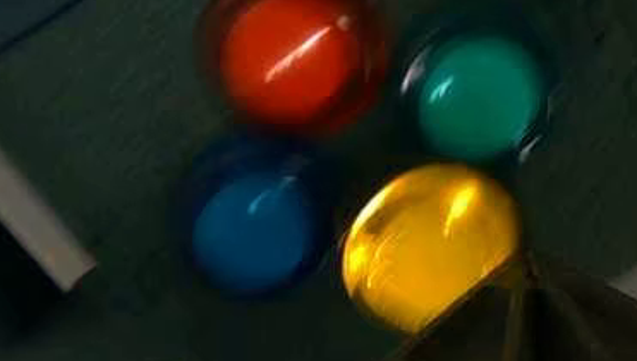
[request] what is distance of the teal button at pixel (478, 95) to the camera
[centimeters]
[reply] 13.2
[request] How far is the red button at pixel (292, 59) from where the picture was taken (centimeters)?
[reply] 13.4
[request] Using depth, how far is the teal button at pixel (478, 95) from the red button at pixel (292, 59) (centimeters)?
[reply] 3.3
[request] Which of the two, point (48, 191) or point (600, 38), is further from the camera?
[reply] point (48, 191)
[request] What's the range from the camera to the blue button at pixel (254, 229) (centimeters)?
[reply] 14.4
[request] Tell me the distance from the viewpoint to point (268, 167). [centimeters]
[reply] 14.2
